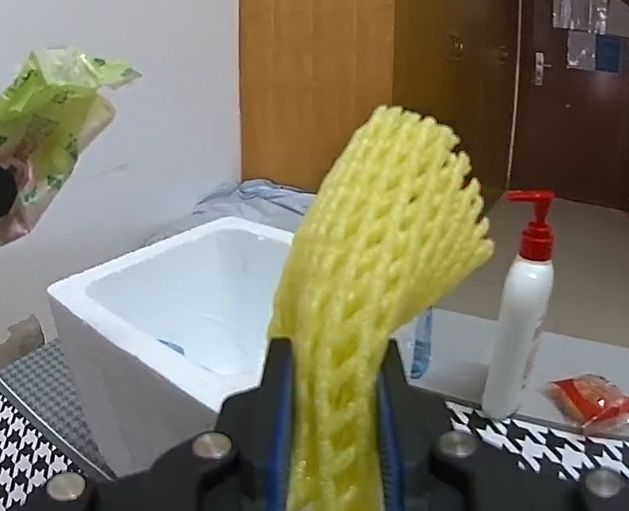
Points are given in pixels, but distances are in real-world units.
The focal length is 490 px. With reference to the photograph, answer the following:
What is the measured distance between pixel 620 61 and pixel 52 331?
379.1 cm

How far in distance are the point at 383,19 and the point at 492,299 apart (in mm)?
1353

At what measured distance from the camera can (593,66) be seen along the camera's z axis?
2987 mm

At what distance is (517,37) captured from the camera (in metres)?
3.220

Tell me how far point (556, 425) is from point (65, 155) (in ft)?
1.371

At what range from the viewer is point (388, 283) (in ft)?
0.356

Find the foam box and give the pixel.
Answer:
[174, 315]

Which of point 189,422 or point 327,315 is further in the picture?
point 189,422

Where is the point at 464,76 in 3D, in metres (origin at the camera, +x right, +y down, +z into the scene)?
(0.683, -0.816, 2.038)

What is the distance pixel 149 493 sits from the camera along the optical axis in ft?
0.221

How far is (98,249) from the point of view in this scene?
4.260 feet

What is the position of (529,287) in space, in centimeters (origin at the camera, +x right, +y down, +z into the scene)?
(16.4, 2.6, 34.6)

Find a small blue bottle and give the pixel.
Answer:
(419, 345)

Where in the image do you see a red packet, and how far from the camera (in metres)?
(592, 398), 0.371 metres

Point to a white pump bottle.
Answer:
(521, 315)

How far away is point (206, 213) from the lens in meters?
1.548

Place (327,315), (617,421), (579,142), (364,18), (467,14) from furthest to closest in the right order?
(579,142) → (467,14) → (364,18) → (617,421) → (327,315)

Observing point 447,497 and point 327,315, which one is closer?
point 447,497

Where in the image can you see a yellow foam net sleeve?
(370,298)

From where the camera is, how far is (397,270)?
110 mm

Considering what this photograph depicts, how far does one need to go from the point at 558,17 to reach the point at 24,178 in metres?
3.856

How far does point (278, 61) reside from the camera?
1533mm
